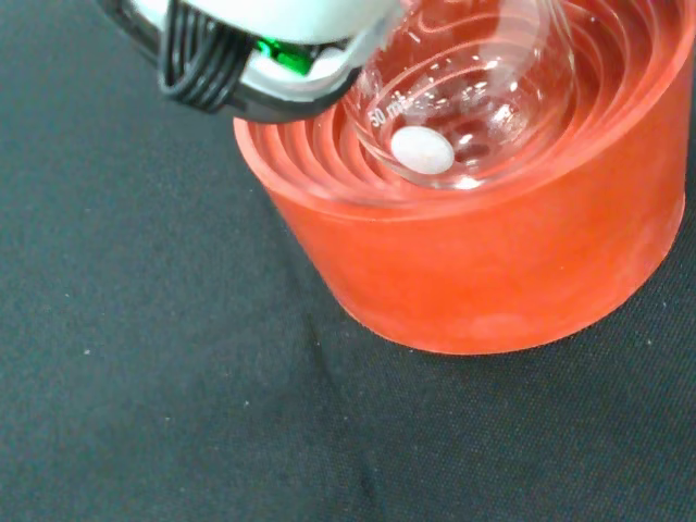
> Give the pixel coordinates of the round-bottom flask.
x=468, y=99
